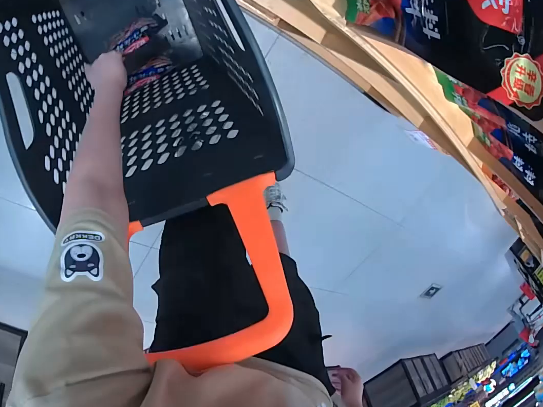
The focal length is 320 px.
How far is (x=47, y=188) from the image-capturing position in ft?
1.327

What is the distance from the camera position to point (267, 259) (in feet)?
1.221

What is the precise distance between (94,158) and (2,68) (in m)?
0.266

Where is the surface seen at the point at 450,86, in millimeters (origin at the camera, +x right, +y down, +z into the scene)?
(268, -157, 380)

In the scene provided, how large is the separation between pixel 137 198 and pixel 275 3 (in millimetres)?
457

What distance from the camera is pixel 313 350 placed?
1.954ft

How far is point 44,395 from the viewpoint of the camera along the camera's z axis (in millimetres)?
115

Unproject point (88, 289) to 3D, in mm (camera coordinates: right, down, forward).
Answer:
(-128, 64, 193)

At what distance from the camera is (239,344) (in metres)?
0.312

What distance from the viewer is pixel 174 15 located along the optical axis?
2.365 feet

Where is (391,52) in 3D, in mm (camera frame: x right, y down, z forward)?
(167, -189, 359)

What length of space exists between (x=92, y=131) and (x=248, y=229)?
23.4 cm

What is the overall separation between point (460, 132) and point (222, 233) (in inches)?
17.44

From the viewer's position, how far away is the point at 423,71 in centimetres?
38.0

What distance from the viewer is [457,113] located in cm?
44.1

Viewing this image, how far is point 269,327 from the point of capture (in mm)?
324
